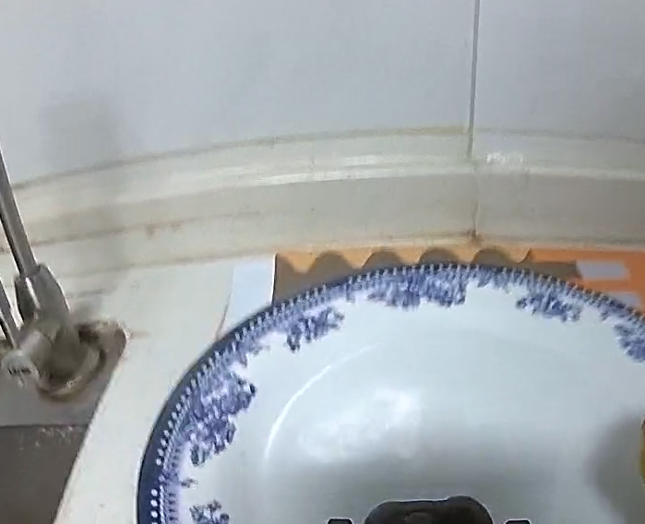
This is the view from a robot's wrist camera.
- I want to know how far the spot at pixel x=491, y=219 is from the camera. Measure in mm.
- Close to 309 mm.
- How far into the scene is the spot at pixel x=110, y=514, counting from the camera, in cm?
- 17.7 cm.
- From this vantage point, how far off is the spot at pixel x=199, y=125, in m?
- Roughly 0.307 m from the viewpoint.
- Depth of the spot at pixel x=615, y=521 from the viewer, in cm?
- About 14.4 cm.
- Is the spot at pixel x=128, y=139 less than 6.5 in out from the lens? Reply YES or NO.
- NO
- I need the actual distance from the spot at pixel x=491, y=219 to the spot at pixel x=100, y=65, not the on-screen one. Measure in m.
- roughly 0.237 m
